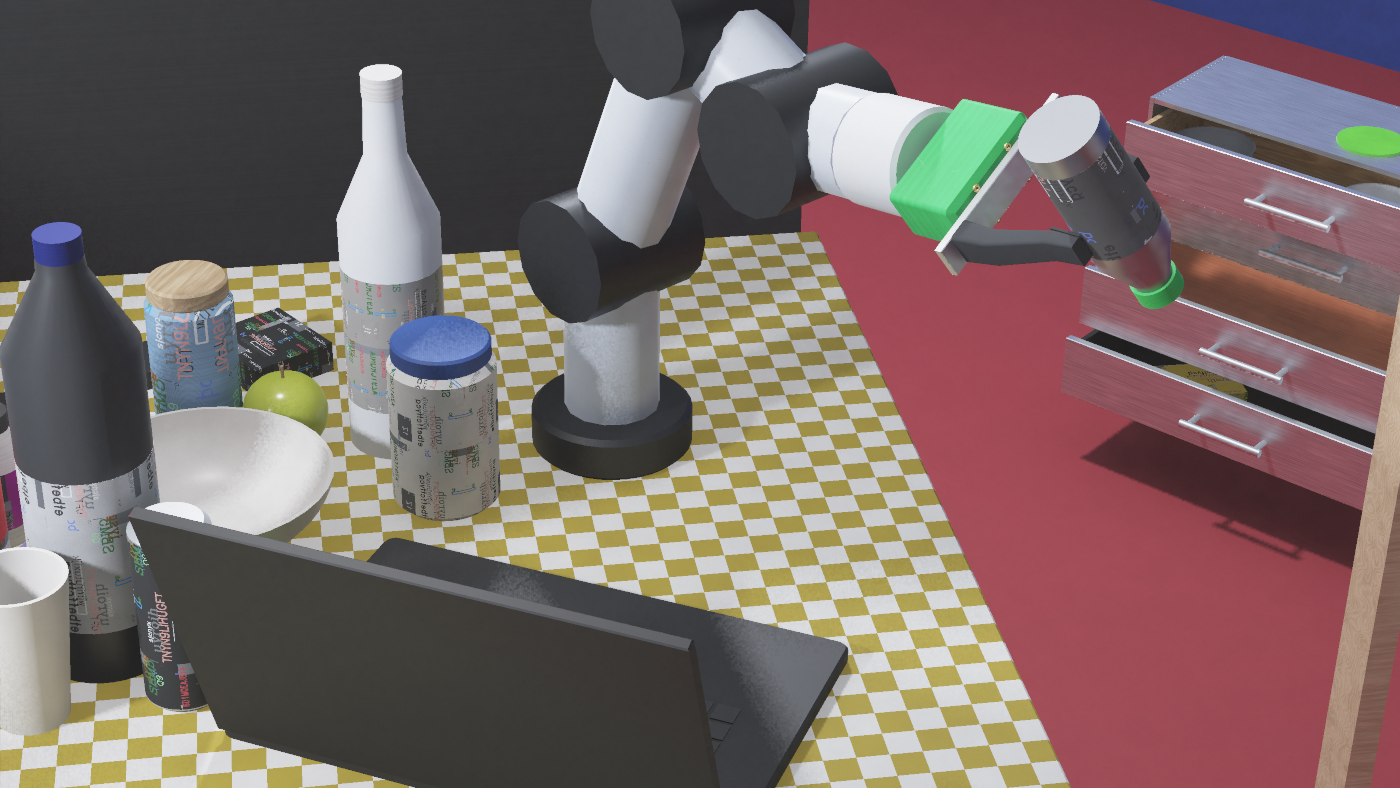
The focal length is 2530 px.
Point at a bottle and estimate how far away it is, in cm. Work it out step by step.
Location: (81, 444)
Edge pixels: (14, 460), (153, 444)
Span in pixels = sqrt((153 - 14)^2 + (460 - 444)^2) = 140 px
Actual span: about 8.7 cm
Depth = focal length * actual span / span in pixels = 2530 * 8.7 / 140 = 157.2 cm
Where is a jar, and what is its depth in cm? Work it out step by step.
Location: (192, 337)
Edge pixels: (184, 260), (197, 407)
Span in pixels = sqrt((197 - 184)^2 + (407 - 260)^2) = 148 px
Actual span: about 11.0 cm
Depth = focal length * actual span / span in pixels = 2530 * 11.0 / 148 = 188.0 cm
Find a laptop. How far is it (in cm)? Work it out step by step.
Location: (479, 667)
Edge pixels: (166, 606), (794, 753)
Span in pixels = sqrt((794 - 166)^2 + (753 - 606)^2) = 645 px
Actual span: about 40.2 cm
Depth = focal length * actual span / span in pixels = 2530 * 40.2 / 645 = 157.7 cm
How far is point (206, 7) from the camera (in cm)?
219.2
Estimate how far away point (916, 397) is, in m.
3.759
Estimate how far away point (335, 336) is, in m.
2.089
